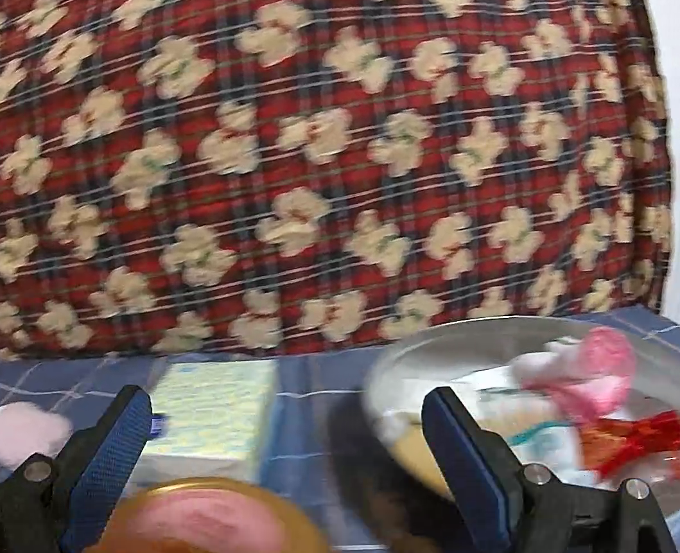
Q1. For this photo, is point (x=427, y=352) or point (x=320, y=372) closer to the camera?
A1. point (x=427, y=352)

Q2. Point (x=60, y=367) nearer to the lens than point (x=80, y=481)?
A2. nope

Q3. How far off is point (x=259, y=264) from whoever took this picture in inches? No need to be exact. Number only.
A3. 17

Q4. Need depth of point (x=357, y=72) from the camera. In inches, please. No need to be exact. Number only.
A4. 16

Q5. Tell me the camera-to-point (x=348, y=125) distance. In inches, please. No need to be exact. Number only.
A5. 16

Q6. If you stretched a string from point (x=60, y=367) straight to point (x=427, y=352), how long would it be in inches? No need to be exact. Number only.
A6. 17

